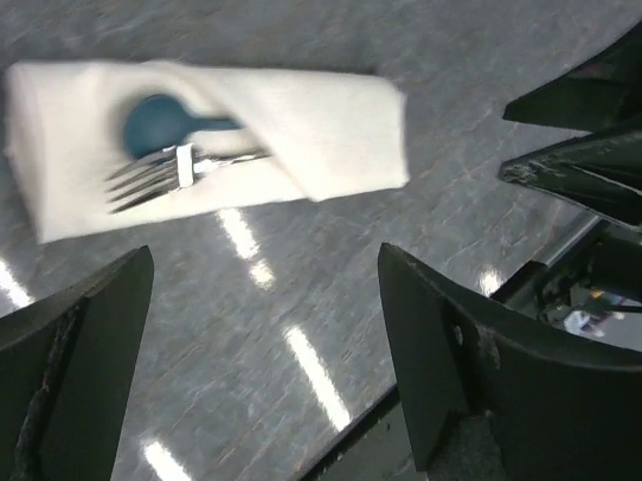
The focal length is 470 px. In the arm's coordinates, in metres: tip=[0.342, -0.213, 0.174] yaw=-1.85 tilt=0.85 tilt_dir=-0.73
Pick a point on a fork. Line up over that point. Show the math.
Fork: pixel (169, 170)
Where the gripper would land: (162, 201)
Gap right in the image ≈ 0.004 m
Gap up in the image ≈ 0.019 m
Image right, in the arm's axes = (cos(yaw), sin(yaw)) = (cos(-1.85), sin(-1.85)) = (-0.276, -0.961)
Image up, in the arm's axes = (-sin(yaw), cos(yaw)) = (0.961, -0.276)
Move = gap right · image right + gap up · image up = 0.004 · (-0.276, -0.961) + 0.019 · (0.961, -0.276) = (0.017, -0.009) m
New position = tip + move = (0.342, -0.213) + (0.017, -0.009) = (0.359, -0.222) m
Distance to move = √(0.017² + (-0.009)²) = 0.019 m
Already lined up (within 0.02 m)? 0.019 < 0.02, so yes
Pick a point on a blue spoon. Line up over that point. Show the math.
Blue spoon: pixel (159, 124)
Where the gripper would land: (162, 201)
Gap right in the image ≈ -0.002 m
Gap up in the image ≈ 0.044 m
Image right, in the arm's axes = (cos(yaw), sin(yaw)) = (cos(-1.85), sin(-1.85)) = (-0.276, -0.961)
Image up, in the arm's axes = (-sin(yaw), cos(yaw)) = (0.961, -0.276)
Move = gap right · image right + gap up · image up = -0.002 · (-0.276, -0.961) + 0.044 · (0.961, -0.276) = (0.043, -0.010) m
New position = tip + move = (0.342, -0.213) + (0.043, -0.010) = (0.385, -0.223) m
Distance to move = √(0.043² + (-0.010)²) = 0.044 m
Already lined up (within 0.02 m)? 0.044 ≥ 0.02, so no
